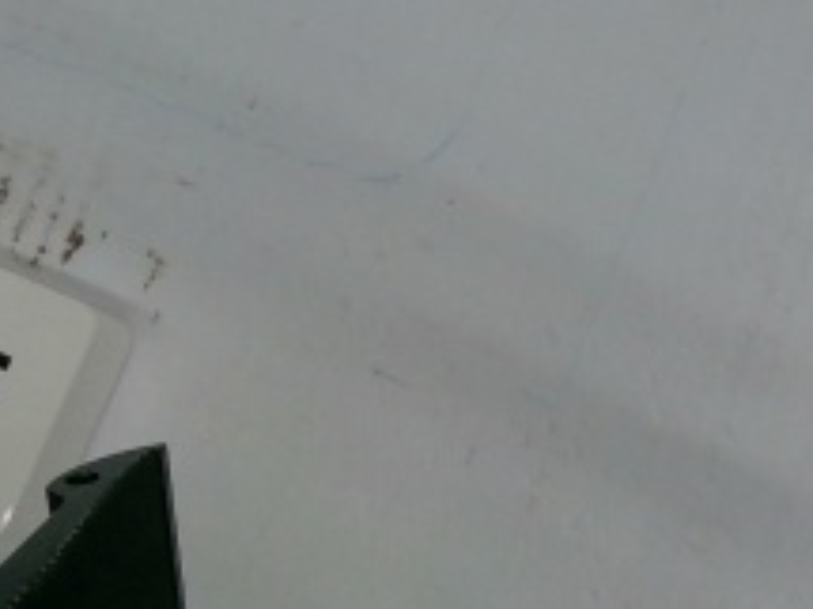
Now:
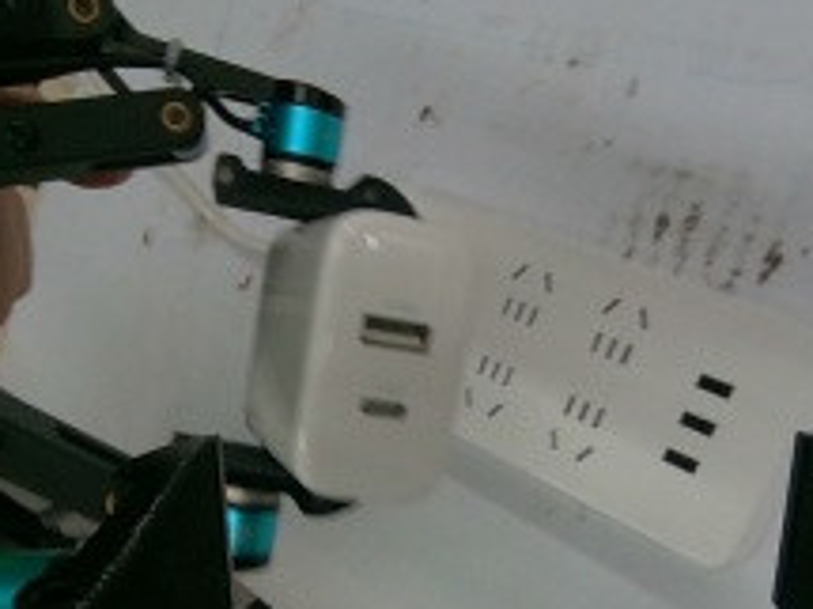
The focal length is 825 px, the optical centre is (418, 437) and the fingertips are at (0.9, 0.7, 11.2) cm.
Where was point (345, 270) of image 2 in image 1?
out of view
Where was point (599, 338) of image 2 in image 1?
out of view
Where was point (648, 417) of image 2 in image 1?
out of view
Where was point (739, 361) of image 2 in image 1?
[19, 333]
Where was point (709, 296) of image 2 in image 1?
out of view
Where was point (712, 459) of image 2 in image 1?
out of view
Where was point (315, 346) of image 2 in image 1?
out of view
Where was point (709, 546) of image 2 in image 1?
out of view
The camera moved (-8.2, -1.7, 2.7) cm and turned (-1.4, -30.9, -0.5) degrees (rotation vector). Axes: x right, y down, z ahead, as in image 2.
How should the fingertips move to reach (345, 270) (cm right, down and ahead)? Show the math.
In image 1: out of view, so can't triangulate
Estimated depth ≈ 14.3 cm
Right of the camera = (x − centre x) × depth ÷ focal length = (345 − 418) × 14.3 ÷ 825 = -1.3 cm
Down from the camera = (y − centre y) × depth ÷ focal length = (270 − 437) × 14.3 ÷ 825 = -2.9 cm
Offset = (right, down, depth) − fingertips = (-1.3, -2.9, 14.3) − (0.9, 0.7, 11.2) = (-2.2, -3.6, 3.1) cm
Between the fingers? no
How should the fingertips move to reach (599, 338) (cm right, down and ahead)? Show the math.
In image 1: out of view, so can't triangulate
Estimated depth ≈ 30.5 cm
Right of the camera = (x − centre x) × depth ÷ focal length = (599 − 418) × 30.5 ÷ 825 = 6.7 cm
Down from the camera = (y − centre y) × depth ÷ focal length = (338 − 437) × 30.5 ÷ 825 = -3.7 cm
Offset = (right, down, depth) − fingertips = (6.7, -3.7, 30.5) − (0.9, 0.7, 11.2) = (5.8, -4.4, 19.3) cm
Between the fingers? no
